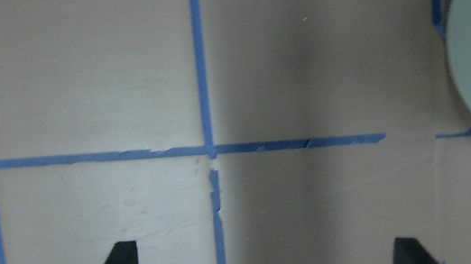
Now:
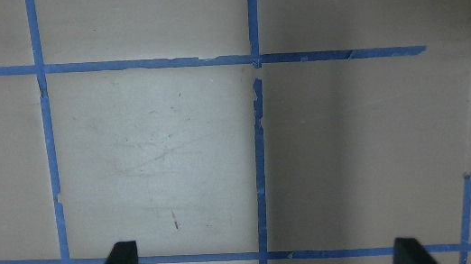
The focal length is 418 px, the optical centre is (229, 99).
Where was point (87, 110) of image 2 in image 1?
[35, 206]
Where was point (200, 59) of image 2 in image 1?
[152, 151]
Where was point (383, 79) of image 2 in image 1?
[344, 168]
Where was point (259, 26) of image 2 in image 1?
[213, 117]
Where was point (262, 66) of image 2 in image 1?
[217, 156]
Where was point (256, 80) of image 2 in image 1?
[212, 171]
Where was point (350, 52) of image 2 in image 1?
[308, 141]
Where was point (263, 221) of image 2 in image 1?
out of view
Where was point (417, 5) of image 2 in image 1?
[374, 93]
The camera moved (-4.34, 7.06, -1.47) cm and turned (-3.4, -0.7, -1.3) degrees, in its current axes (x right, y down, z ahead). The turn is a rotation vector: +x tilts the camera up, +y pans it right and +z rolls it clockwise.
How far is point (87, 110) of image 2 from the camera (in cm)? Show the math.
Match in image 1: (35, 206)
Lens distortion: small
Corrected for the turn = (35, 206) rotated by (3.4, 0.7, 1.3) degrees = (42, 175)
Parallax in y = 175 - 110 = 65 px
Pixels from centre = 175 - 99 = 76 px
Depth = (focal length * move down - pixels from centre * move ahead) / parallax = (418 * 7.06 - 76 * (-1.47)) / 65 = (2951.08 - (-111.72)) / 65 = 3062.8 / 65 = 47.1 cm
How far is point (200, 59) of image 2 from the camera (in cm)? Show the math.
Match in image 1: (152, 151)
Lens distortion: small
Corrected for the turn = (152, 151) rotated by (3.4, 0.7, 1.3) degrees = (157, 124)
Parallax in y = 124 - 59 = 65 px
Pixels from centre = 124 - 99 = 25 px
Depth = (focal length * move down - pixels from centre * move ahead) / parallax = (418 * 7.06 - 25 * (-1.47)) / 65 = (2951.08 - (-36.75)) / 65 = 2987.83 / 65 = 46.0 cm
